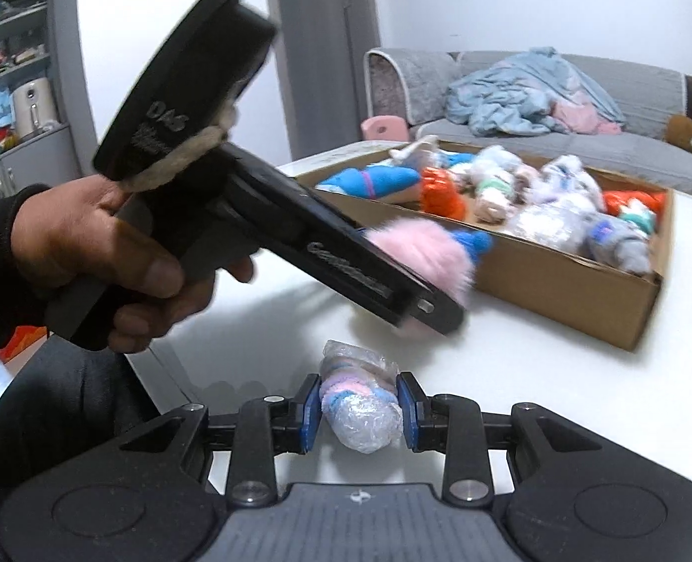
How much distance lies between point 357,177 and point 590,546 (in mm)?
333

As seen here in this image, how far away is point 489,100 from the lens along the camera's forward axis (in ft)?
4.080

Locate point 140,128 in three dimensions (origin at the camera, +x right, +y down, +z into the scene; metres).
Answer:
(-0.070, -0.052, 0.103)

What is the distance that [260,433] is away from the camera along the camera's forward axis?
0.077m

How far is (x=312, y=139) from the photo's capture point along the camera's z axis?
2.408m

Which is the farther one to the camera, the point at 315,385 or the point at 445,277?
the point at 445,277

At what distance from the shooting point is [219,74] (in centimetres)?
10.3

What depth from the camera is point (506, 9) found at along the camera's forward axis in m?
1.379

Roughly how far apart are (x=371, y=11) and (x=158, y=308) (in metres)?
2.329

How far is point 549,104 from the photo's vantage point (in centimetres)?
113.6

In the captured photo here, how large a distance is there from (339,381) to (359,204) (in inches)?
6.74

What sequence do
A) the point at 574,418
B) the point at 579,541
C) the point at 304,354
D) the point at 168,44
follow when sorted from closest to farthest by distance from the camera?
the point at 579,541 → the point at 168,44 → the point at 574,418 → the point at 304,354

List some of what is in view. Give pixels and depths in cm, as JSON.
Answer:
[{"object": "small plastic-wrapped pink-and-blue roll", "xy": [360, 406], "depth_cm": 10.8}]

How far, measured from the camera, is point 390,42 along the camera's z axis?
75.46 inches

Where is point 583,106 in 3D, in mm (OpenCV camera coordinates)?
(978, -742, 1169)

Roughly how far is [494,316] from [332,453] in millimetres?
122

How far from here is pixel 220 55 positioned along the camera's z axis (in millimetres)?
100

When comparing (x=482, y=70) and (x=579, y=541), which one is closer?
(x=579, y=541)
